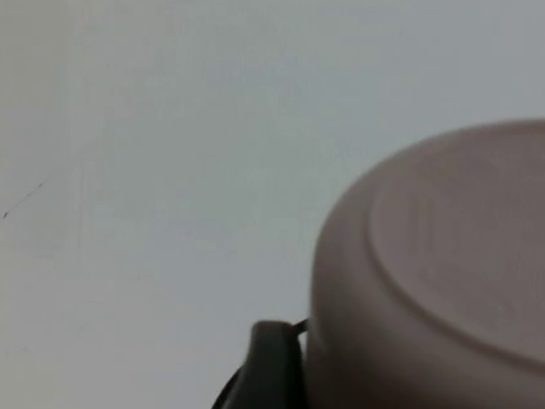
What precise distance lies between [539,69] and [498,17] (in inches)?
1.80

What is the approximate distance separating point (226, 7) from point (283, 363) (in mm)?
431

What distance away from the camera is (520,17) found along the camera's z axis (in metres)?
0.518

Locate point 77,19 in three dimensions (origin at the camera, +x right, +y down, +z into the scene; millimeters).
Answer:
(-127, -120, 497)

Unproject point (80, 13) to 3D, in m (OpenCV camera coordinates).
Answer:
(-0.124, -0.124, 0.496)

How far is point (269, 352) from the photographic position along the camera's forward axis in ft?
0.336

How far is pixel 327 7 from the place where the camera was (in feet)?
1.662

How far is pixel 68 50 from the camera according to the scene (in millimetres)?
502

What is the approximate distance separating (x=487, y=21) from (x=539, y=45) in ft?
0.130

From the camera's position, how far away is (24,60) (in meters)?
0.501

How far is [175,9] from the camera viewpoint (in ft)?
1.640

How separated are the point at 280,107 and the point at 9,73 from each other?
7.10 inches

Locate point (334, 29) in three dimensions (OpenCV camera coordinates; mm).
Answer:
(41, -115, 510)

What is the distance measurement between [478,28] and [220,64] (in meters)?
0.172

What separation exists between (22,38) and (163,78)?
9.4 cm

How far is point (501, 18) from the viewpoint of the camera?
1.698 feet

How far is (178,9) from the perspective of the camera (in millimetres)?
500

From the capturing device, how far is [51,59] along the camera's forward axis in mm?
502
